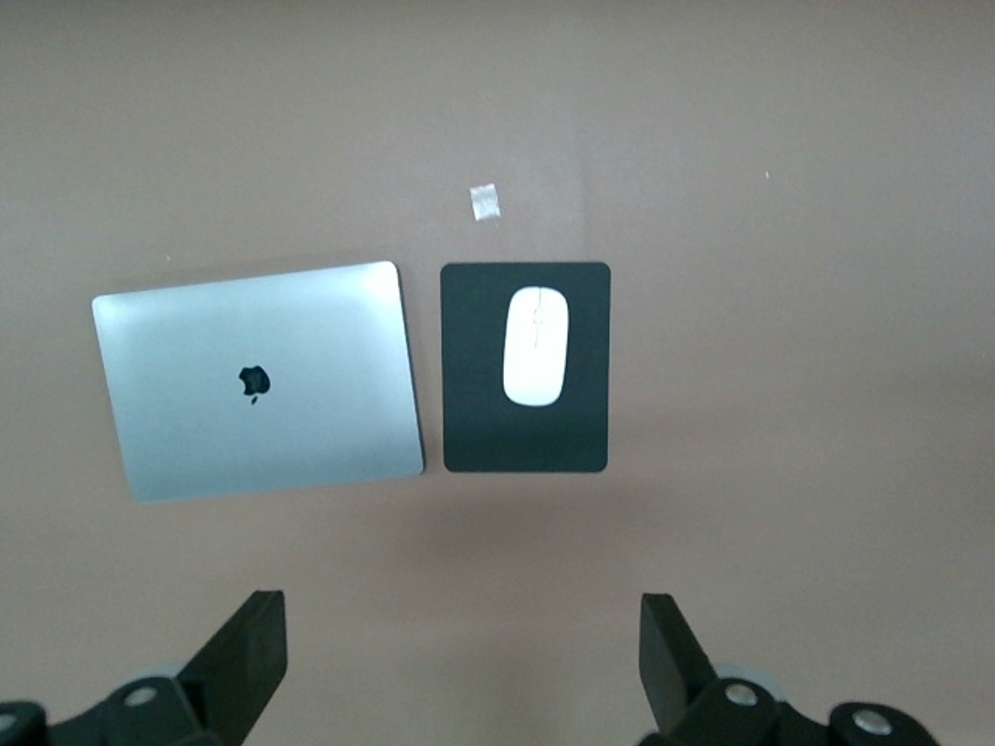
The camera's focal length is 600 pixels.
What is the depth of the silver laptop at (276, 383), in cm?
61.4
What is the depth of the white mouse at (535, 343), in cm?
58.5
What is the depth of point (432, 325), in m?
0.587
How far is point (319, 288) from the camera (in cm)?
57.9
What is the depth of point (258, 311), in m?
0.584
